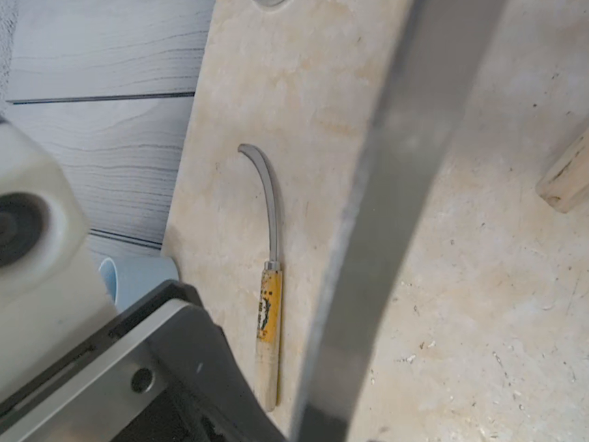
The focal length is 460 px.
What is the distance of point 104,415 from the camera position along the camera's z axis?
0.137 m

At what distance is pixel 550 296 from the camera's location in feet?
0.886

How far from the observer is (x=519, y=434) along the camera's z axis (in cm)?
28.0

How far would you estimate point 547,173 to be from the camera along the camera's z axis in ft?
0.904

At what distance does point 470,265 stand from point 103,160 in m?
0.519

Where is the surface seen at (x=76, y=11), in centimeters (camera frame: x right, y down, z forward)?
(-27.0, -24.4, 57.5)

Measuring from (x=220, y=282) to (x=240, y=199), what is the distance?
3.75 inches

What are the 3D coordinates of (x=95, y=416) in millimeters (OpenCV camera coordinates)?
(-55, 51, 135)

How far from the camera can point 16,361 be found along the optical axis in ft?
0.460

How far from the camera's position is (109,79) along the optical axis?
24.31 inches

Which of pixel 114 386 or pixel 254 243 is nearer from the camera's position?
pixel 114 386

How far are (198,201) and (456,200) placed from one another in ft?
1.228

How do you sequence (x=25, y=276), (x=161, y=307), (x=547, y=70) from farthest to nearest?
(x=547, y=70) > (x=161, y=307) > (x=25, y=276)

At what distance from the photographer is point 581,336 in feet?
0.840

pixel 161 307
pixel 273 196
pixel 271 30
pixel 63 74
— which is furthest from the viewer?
pixel 63 74

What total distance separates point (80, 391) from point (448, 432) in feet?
0.860

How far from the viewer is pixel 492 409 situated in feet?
0.963

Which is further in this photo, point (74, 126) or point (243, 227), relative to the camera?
point (74, 126)

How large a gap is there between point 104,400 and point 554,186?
24.2cm

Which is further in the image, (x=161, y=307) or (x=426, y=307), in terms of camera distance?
(x=426, y=307)

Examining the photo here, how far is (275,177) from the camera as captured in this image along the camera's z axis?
19.23 inches

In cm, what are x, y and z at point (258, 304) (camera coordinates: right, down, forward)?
(-3.4, 7.5, 45.6)

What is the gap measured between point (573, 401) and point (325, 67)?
32.2cm
